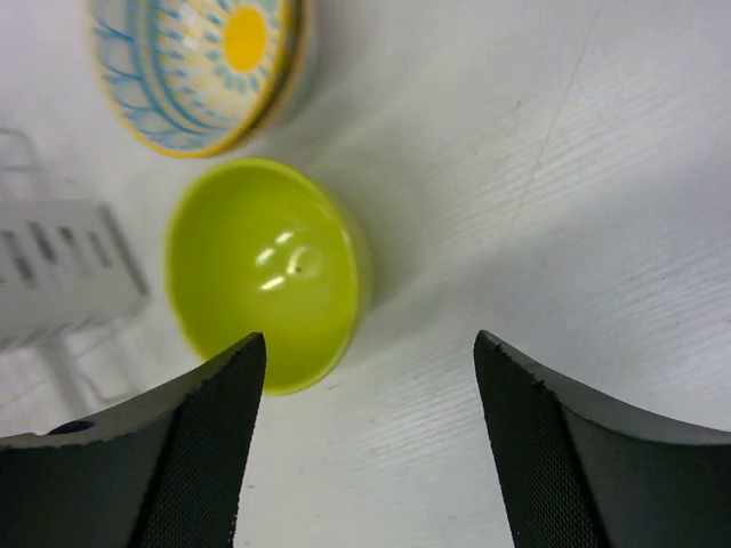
1. Give me the depth of the spot at (202, 192). [mm] Just the number.
215
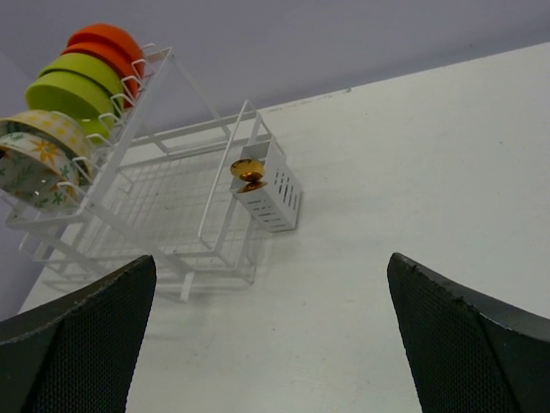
2. Give me the depth of the spot at (189, 92). [mm] Just the number.
870
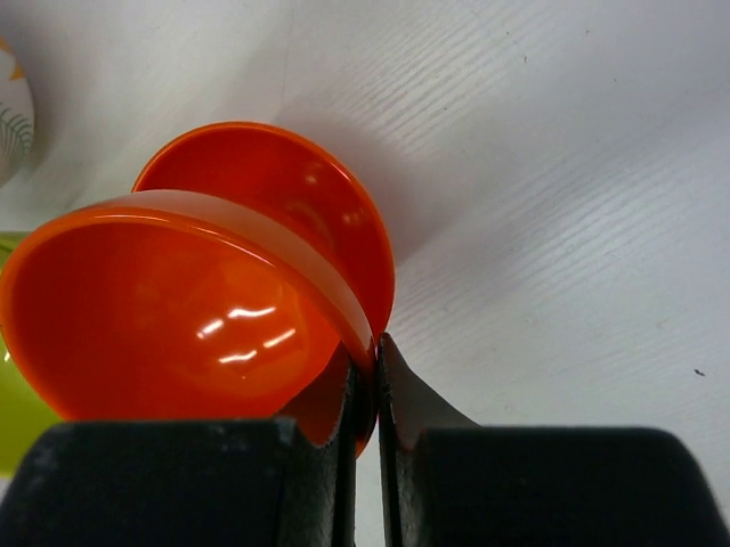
3. Give me the depth of the spot at (269, 225). [mm] Just the number.
119
